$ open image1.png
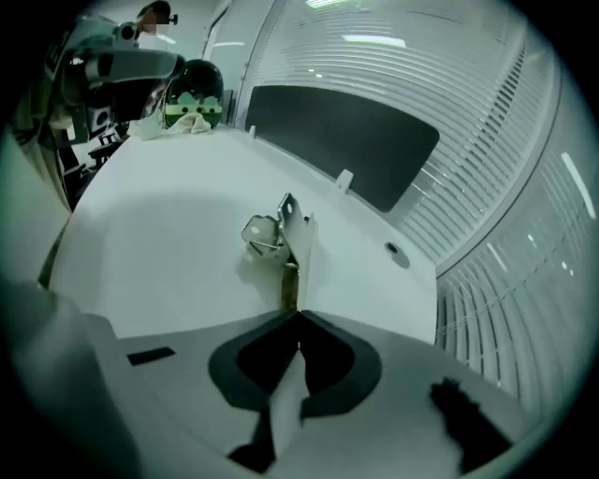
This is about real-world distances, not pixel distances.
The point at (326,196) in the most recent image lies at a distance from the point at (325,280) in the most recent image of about 22.1 cm.
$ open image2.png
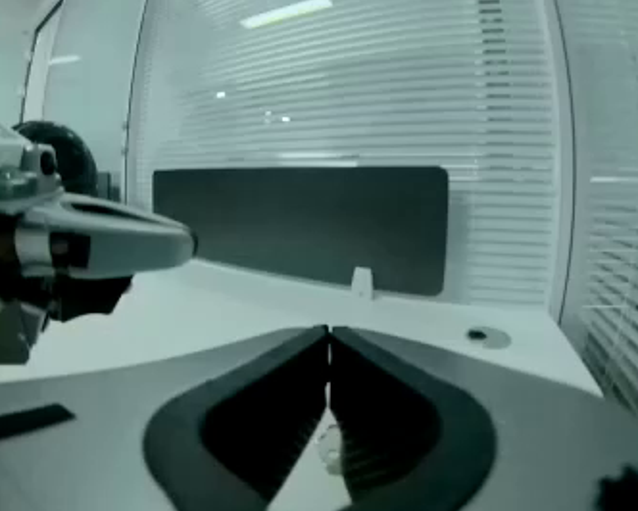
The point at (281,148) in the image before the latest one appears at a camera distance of 49.7 cm.
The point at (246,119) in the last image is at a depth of 62.3 cm.
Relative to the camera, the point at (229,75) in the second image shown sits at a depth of 61.6 cm.
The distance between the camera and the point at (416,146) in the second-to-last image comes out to 22.3 cm.
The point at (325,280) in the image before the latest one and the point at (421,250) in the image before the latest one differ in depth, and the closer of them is the point at (325,280) in the image before the latest one.
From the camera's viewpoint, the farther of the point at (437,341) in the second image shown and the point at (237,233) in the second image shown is the point at (237,233) in the second image shown.
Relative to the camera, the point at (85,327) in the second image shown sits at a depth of 38.8 cm.
